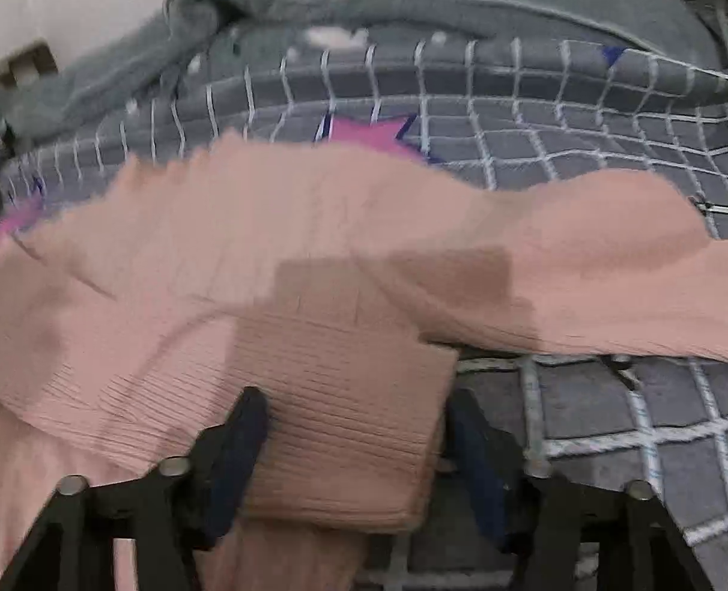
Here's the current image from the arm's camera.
larger camera distance the spot at x=324, y=94 or the spot at x=497, y=467 = The spot at x=324, y=94.
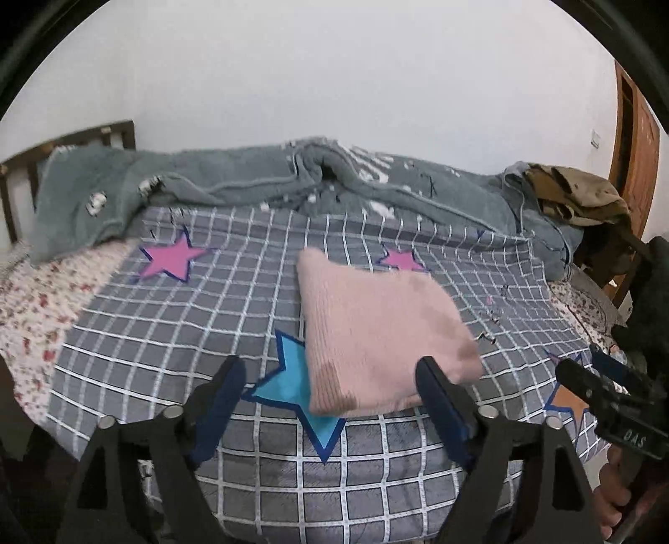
larger camera distance the spot at x=195, y=327 or the spot at x=393, y=78 = The spot at x=393, y=78.
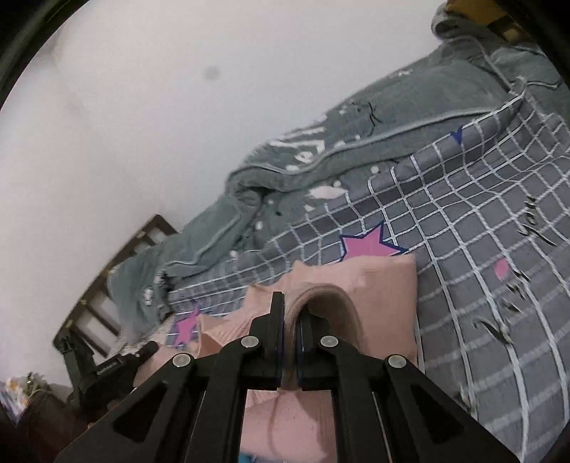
larger camera distance the spot at x=156, y=230 or the spot at x=436, y=211 = The spot at x=156, y=230.
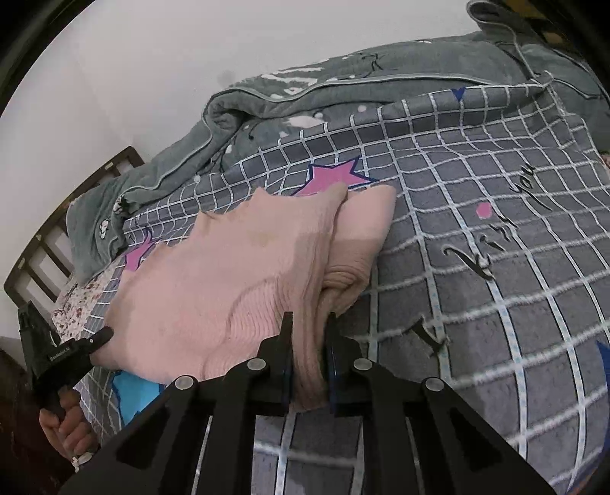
larger camera distance the spot at x=228, y=74 or the spot at x=335, y=84 = The spot at x=228, y=74.
